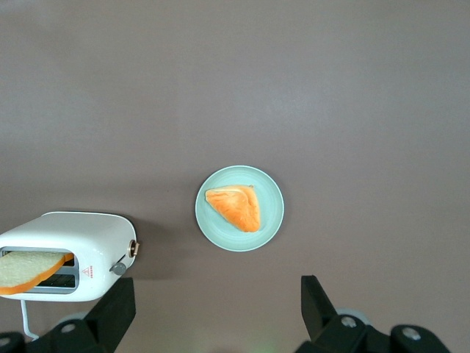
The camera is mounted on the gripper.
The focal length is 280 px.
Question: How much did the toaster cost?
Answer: The photo can't tell me what the toaster cost.

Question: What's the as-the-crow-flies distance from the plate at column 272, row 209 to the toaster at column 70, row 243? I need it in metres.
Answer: 0.411m

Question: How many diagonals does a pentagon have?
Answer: A pentagon has five diagonals.

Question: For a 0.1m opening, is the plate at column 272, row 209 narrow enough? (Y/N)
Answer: N

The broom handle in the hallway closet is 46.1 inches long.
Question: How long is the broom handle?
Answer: The broom handle is 46.1 inches long.

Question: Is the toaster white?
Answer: Yes, it's white.

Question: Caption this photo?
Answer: Toaster and pastry seen from above

